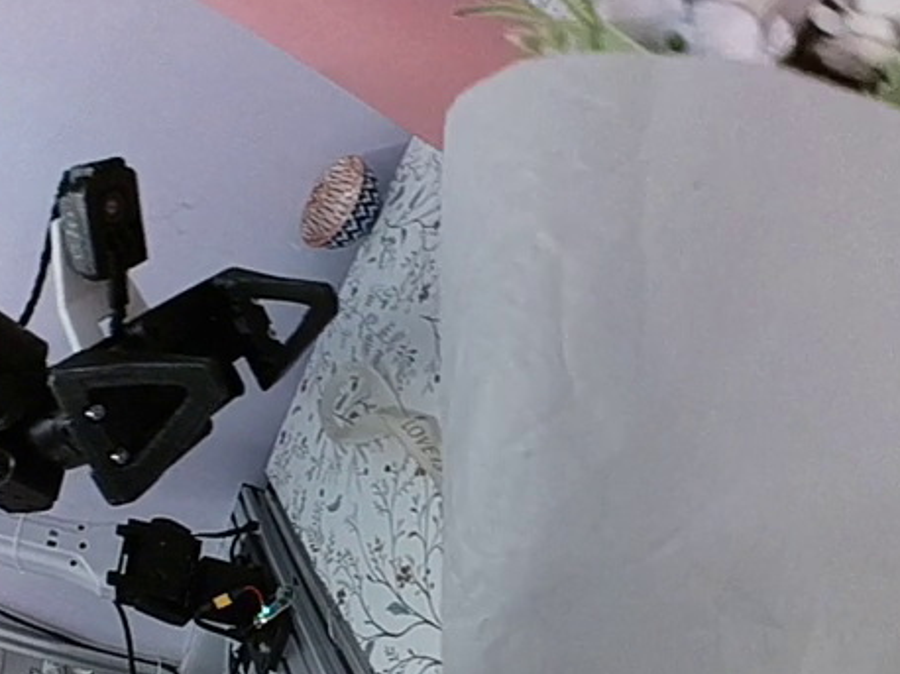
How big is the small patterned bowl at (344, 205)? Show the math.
Physical size ≈ 10.5 cm
Edge pixels: (323, 249), (365, 164)
Size in pixels = √((365 − 323)² + (249 − 164)²) = 95 px
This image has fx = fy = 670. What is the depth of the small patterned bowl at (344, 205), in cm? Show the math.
Distance = focal length × physical size ÷ size in pixels = 670 × 10.5 ÷ 95 = 74.1 cm
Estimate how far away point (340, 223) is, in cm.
69.8
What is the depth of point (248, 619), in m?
0.588
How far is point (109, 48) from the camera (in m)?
0.597
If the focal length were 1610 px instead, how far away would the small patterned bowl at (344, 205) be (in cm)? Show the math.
Distance = focal length × physical size ÷ size in pixels = 1610 × 10.5 ÷ 95 = 177.9 cm
